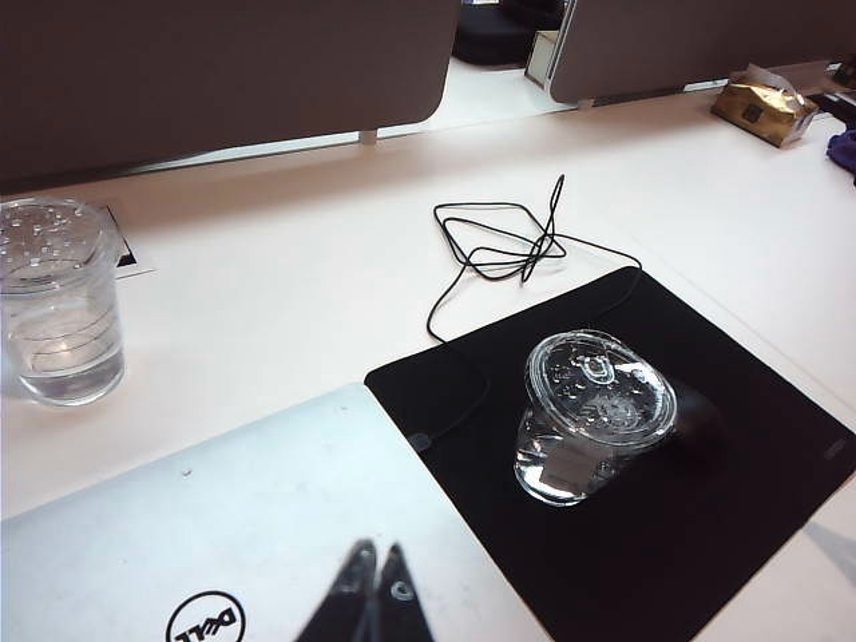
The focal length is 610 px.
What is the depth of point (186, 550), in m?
0.36
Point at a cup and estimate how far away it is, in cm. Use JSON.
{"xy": [60, 246], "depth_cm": 37.4}
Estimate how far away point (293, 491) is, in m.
0.40
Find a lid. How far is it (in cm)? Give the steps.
Position in the image: (593, 384)
Opposite edges: (539, 344), (659, 438)
Size in pixels = √((659 - 539)² + (438 - 344)²) = 152 px
Real size ≈ 9.3 cm
Depth = focal length × real size / size in pixels = 610 × 9.3 / 152 = 37.3 cm
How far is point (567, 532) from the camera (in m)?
0.43
